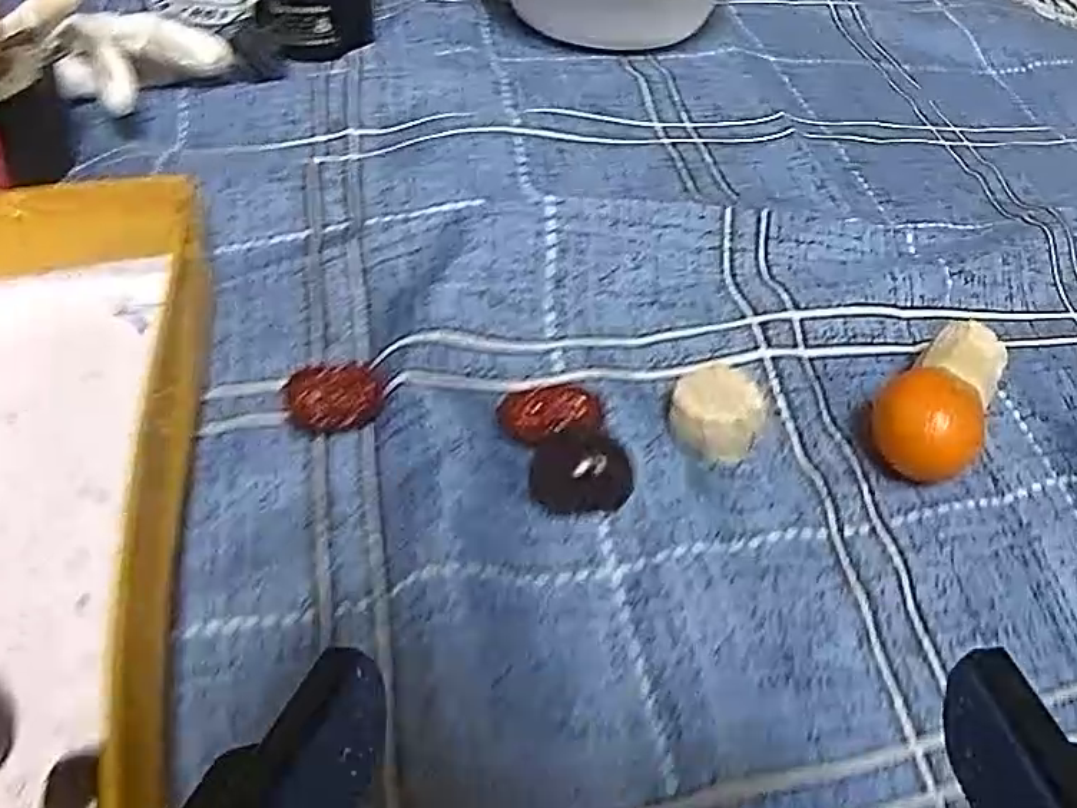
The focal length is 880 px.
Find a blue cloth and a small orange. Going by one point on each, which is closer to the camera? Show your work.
Blue cloth: at (668, 722), depth ~ 21.3 cm
Small orange: at (930, 411), depth ~ 26.3 cm
Comparison: 21.3 < 26.3
Answer: blue cloth
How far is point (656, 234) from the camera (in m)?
0.32
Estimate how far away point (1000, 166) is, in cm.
42.6
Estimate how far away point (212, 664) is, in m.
0.20
